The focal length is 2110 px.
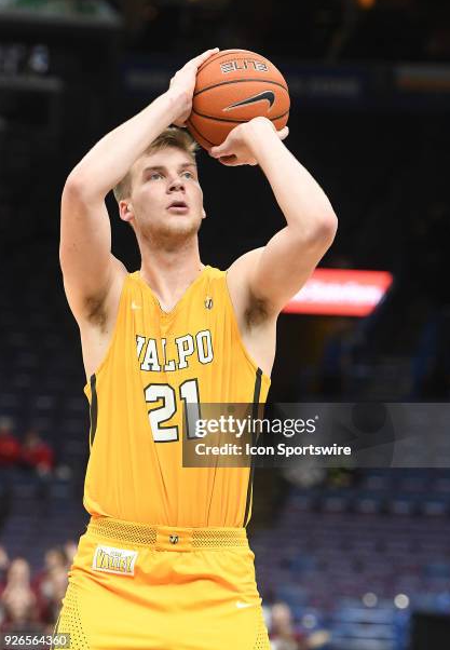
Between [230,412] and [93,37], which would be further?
[93,37]

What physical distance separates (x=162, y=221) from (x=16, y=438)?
24.3 meters

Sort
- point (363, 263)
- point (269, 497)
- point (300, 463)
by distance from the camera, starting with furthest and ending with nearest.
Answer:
point (363, 263) → point (269, 497) → point (300, 463)

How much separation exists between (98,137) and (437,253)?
27.6 feet

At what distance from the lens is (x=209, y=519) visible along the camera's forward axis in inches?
224

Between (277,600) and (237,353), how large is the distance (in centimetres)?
1564

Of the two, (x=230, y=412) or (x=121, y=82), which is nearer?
(x=230, y=412)

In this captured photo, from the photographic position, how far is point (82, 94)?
41.9m

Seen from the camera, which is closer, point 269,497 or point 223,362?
point 223,362

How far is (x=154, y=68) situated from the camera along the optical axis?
1253 inches

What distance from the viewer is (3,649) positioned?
14.6m

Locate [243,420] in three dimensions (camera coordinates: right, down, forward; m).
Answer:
(0.05, 0.27, 5.88)

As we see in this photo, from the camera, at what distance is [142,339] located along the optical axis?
5895mm

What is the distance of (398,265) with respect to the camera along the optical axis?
124 ft

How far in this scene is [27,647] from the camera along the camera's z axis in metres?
14.3

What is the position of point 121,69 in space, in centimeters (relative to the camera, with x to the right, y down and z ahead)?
(-159, -391, 3224)

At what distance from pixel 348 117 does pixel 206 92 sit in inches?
1425

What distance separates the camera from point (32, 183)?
40.9m

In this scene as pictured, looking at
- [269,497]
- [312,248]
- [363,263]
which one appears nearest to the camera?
[312,248]

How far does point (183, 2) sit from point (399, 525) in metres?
11.8

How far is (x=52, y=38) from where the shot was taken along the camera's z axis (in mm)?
31500

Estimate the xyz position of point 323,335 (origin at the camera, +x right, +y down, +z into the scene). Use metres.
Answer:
(1.82, 0.19, 38.93)

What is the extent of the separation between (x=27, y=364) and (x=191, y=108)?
26975mm
